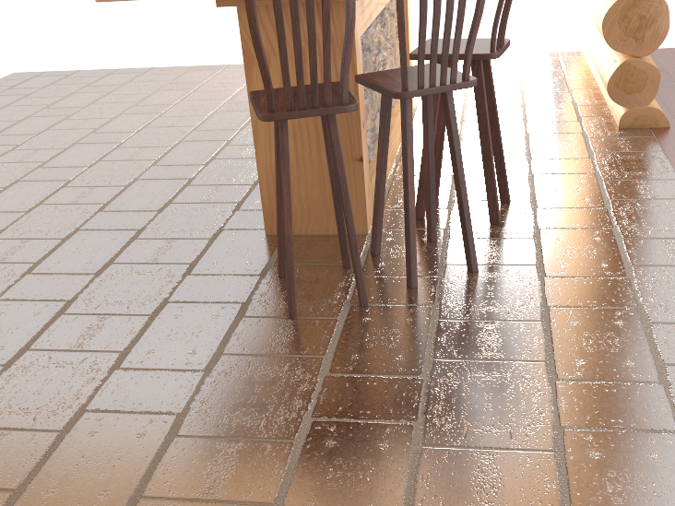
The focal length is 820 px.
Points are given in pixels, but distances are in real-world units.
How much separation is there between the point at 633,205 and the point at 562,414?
194 centimetres

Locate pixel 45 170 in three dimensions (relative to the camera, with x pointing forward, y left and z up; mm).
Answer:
(5555, 1953, 547)

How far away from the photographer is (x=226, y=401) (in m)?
2.87

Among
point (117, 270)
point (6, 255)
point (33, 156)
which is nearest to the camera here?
point (117, 270)

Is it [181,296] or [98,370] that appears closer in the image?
[98,370]

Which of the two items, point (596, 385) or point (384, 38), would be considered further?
point (384, 38)

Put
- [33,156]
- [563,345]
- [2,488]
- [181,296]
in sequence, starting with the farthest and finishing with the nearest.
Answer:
[33,156] → [181,296] → [563,345] → [2,488]

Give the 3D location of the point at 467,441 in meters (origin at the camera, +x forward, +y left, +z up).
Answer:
(2.55, -0.41, -0.60)

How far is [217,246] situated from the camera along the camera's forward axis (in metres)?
4.15

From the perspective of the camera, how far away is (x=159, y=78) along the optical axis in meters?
8.06

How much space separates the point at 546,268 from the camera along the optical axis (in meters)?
3.63

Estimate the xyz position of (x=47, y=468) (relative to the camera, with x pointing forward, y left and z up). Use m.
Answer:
(2.60, 0.92, -0.69)

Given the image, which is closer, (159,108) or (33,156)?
(33,156)

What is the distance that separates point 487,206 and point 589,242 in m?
0.68

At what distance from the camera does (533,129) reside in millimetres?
5589

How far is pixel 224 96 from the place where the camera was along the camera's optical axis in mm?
7175

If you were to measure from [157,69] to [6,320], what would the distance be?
5385 mm

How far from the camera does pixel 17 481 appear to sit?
2.56 meters

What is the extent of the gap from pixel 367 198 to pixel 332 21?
34.5 inches

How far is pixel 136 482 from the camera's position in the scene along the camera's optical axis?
2.51m

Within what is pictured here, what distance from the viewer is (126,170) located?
5441mm

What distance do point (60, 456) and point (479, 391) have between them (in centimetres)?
141

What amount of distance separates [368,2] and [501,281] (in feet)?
5.23
